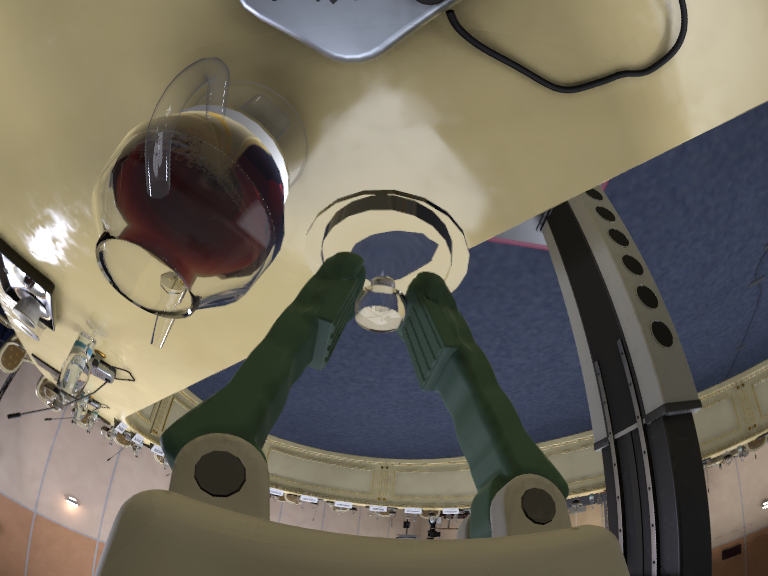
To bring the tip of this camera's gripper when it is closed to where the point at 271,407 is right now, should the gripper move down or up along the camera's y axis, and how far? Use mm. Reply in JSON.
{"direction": "down", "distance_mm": 25}

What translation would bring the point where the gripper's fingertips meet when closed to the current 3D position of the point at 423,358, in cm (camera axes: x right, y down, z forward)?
(1.4, 2.1, -2.5)

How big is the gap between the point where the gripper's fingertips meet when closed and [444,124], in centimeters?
15.1

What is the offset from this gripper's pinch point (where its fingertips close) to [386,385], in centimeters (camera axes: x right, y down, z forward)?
(1.9, 72.1, 229.1)

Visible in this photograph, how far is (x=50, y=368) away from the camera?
1072 mm

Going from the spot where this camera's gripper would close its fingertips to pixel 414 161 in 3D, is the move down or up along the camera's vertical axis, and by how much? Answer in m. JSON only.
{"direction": "up", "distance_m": 0.099}

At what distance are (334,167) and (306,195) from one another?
3.9 centimetres

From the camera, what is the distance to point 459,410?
0.095m

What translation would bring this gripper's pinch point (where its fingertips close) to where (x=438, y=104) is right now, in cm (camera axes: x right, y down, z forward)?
(3.9, -12.9, 7.1)

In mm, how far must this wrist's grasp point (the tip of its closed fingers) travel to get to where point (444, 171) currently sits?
154

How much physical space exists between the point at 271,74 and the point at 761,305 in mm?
3067

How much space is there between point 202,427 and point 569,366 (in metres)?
2.423

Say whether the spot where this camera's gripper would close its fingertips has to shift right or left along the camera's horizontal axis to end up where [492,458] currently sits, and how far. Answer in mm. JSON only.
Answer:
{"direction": "right", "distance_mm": 28}

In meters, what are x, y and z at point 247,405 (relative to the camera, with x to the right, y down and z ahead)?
(-0.029, 0.025, 0.064)

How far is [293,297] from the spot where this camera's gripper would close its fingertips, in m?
0.279

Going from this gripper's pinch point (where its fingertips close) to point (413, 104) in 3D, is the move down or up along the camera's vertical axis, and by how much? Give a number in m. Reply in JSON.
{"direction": "up", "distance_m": 0.129}

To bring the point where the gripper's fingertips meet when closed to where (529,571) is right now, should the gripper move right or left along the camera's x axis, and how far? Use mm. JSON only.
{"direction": "right", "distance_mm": 22}

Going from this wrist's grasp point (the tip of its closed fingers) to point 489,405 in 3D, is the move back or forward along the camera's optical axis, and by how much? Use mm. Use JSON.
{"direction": "back", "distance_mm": 52}

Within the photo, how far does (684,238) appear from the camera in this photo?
109.3 cm

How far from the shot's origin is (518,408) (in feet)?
8.750
